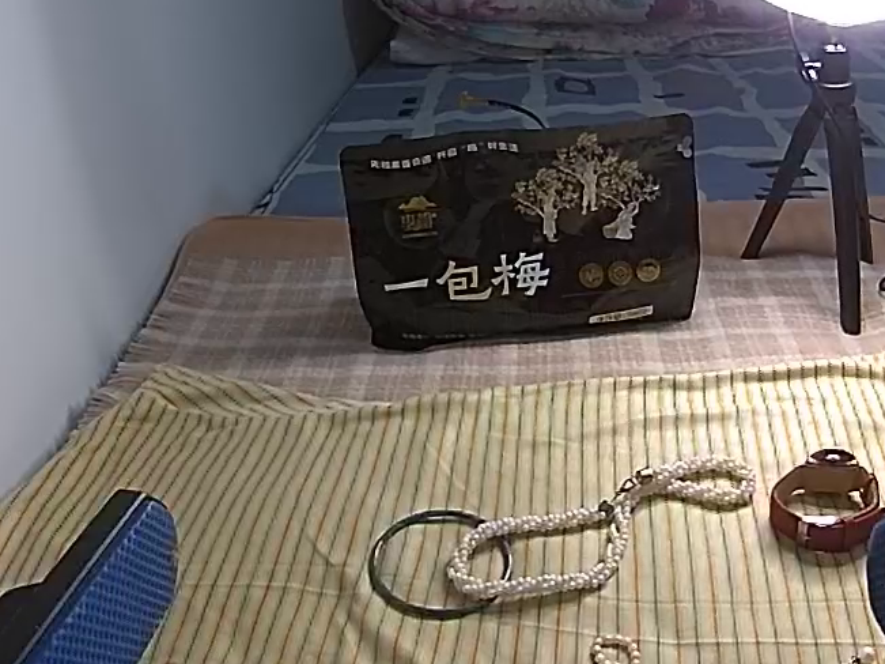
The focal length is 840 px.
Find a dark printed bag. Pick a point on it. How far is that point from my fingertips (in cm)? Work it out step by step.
Where the fingertips would meet: pixel (511, 483), depth ≈ 13.1 cm
Dark printed bag: pixel (477, 233), depth ≈ 55.9 cm
Ahead = object depth − fingertip depth = 55.9 − 13.1 = 42.8 cm
Right of the fingertips ≈ -2.3 cm
Down from the fingertips ≈ -5.6 cm
Straight-line distance = √(ahead² + right² + down²) = √(42.8² + (-2.3)² + (-5.6)²) = 43.2 cm
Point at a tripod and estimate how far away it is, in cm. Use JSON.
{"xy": [832, 97], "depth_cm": 55.9}
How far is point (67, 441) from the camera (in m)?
0.472
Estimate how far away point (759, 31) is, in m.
1.300
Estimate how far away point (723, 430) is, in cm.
48.4
